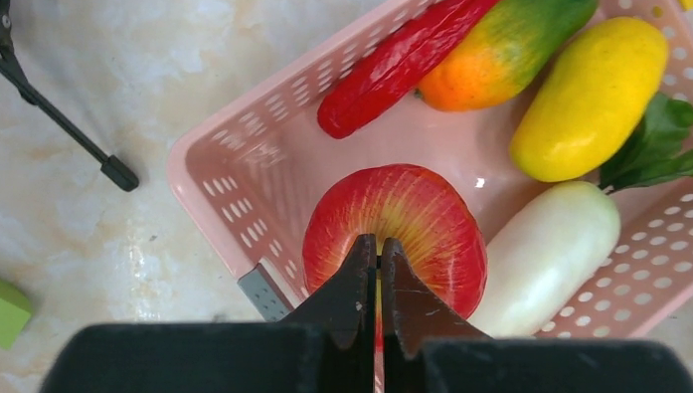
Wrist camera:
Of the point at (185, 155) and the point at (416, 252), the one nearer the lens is the point at (416, 252).
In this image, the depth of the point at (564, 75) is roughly 24.2 centimeters.
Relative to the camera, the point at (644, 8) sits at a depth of 25.4 centimeters.
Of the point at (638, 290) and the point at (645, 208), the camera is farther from the point at (645, 208).
